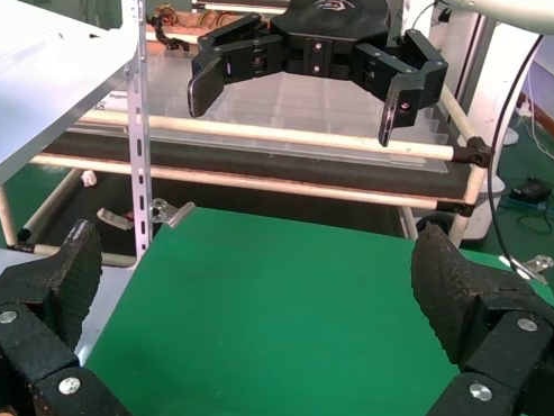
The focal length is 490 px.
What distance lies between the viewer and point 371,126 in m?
1.179

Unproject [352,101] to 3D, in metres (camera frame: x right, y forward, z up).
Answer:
(0.193, 1.301, 0.277)

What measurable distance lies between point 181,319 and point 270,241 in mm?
214

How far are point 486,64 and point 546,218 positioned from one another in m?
1.158

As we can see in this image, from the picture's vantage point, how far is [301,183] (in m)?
1.055

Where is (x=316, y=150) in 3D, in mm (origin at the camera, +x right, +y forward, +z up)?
(84, 1094, 127)

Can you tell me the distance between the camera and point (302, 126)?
113.9cm

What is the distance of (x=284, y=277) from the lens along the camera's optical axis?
69.9 centimetres

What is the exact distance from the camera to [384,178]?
104.4cm

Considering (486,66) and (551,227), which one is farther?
(551,227)

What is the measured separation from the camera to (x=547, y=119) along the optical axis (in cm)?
355.5

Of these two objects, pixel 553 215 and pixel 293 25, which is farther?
pixel 553 215

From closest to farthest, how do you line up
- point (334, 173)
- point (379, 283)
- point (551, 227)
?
point (379, 283)
point (334, 173)
point (551, 227)

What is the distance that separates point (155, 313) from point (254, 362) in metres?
0.141

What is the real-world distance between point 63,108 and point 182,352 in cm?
30.1

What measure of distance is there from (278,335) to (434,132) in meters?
0.743

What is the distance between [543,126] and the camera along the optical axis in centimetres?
356.7

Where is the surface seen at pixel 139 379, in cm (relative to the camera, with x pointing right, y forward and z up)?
(-14.9, 51.8, -18.7)

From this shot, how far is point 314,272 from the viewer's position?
71.7 centimetres

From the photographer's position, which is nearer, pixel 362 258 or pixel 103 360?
pixel 103 360

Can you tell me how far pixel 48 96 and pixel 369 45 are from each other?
325 millimetres

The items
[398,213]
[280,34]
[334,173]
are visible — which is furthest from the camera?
[398,213]

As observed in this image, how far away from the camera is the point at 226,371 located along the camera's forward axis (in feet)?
1.801
